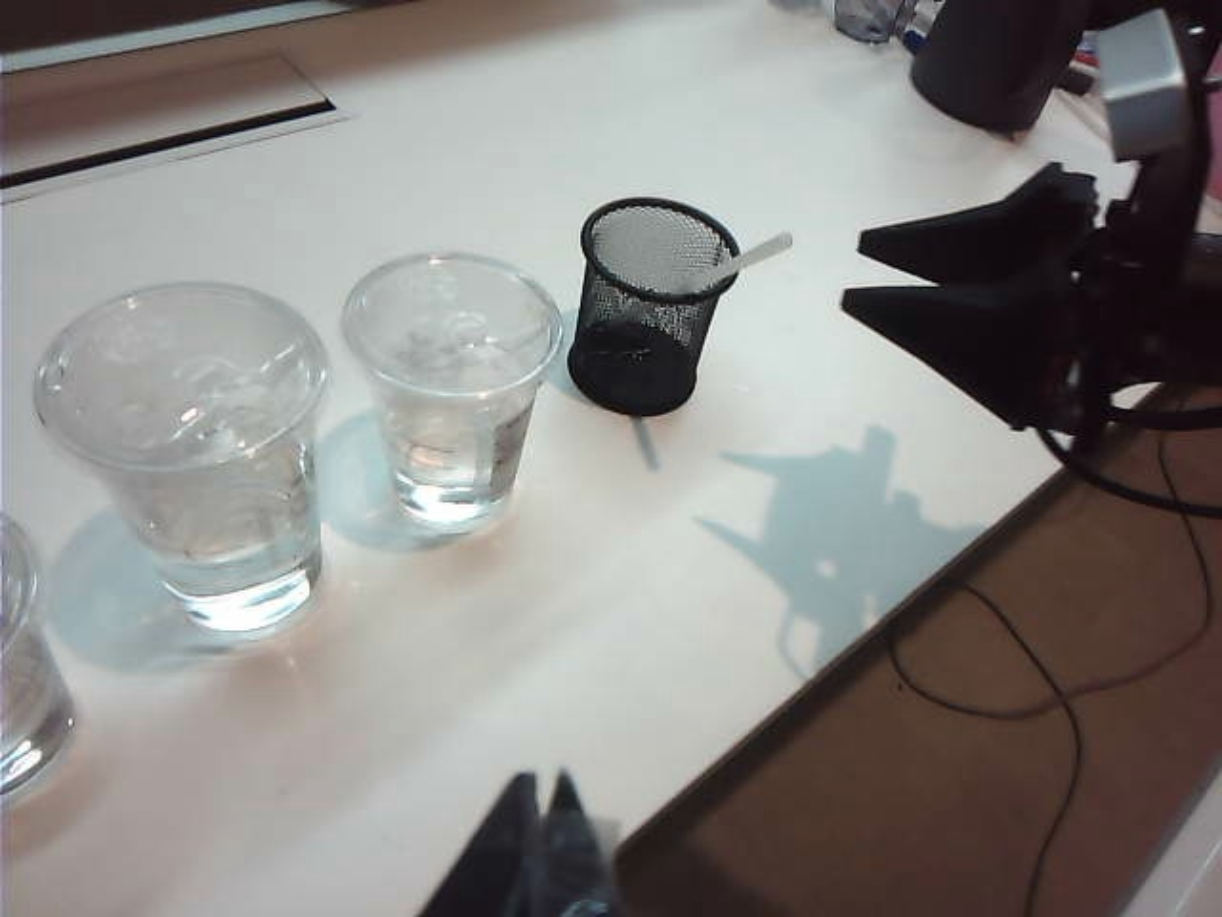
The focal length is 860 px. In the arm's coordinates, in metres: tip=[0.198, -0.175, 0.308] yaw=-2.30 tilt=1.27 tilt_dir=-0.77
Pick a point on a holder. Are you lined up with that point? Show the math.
Holder: at (642, 318)
Going straight down, the gripper lands: below the image
Gap right in the image ~ 0.038 m
Gap up in the image ~ 0.346 m
Image right, in the arm's axes = (cos(yaw), sin(yaw)) = (cos(-2.30), sin(-2.30)) = (-0.666, -0.746)
Image up, in the arm's axes = (-sin(yaw), cos(yaw)) = (0.746, -0.666)
Move = gap right * image right + gap up * image up = 0.038 * (-0.666, -0.746) + 0.346 * (0.746, -0.666) = (0.233, -0.259) m
Target = tip + move = (0.198, -0.175) + (0.233, -0.259) = (0.431, -0.434) m
Length of the move = sqrt(0.233**2 + (-0.259)**2) = 0.348 m
Lined up (within 0.02 m)? 0.348 >= 0.02, so no
